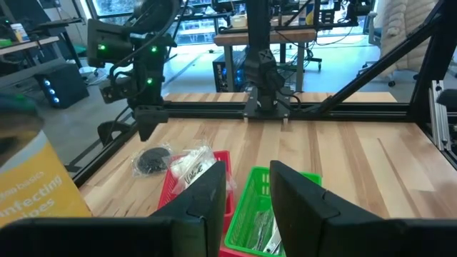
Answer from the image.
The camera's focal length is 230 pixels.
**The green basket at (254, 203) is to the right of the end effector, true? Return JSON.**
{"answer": true}

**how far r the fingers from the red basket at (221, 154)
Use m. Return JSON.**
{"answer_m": 0.339}

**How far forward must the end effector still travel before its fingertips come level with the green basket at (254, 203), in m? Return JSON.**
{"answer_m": 0.227}

